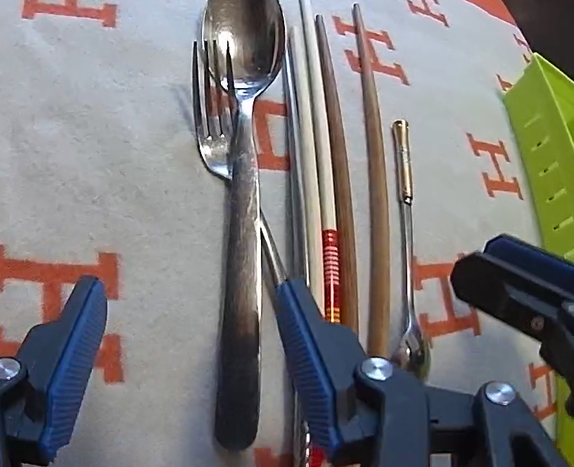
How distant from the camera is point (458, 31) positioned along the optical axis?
318 mm

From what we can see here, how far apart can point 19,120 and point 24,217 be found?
40mm

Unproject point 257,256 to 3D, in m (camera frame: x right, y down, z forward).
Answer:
(-0.011, 0.008, 0.159)

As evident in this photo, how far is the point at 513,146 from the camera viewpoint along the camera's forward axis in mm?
289

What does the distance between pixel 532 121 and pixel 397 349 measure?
0.697ft

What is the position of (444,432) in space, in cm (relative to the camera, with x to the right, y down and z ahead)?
(3.4, 4.1, 7.8)

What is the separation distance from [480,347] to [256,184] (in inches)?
5.72

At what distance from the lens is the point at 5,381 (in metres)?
0.067

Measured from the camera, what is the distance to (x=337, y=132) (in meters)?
0.200

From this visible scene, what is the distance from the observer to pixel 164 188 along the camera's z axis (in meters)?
0.155

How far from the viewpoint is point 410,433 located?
70 millimetres

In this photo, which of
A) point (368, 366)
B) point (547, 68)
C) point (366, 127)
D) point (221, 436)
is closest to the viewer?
point (368, 366)

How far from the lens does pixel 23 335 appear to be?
0.116 meters

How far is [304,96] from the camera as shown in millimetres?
196

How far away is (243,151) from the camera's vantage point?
170 millimetres

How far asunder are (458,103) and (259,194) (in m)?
0.180

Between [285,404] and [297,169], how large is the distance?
9.5 cm

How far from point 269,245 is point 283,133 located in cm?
5.5

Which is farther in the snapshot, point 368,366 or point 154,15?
point 154,15

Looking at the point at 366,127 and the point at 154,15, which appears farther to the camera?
the point at 366,127

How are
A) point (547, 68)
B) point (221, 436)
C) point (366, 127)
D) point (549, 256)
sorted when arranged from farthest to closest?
point (547, 68)
point (366, 127)
point (549, 256)
point (221, 436)

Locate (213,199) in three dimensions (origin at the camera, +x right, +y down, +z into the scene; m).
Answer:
(-0.028, -0.013, 0.163)

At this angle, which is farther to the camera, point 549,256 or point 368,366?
point 549,256
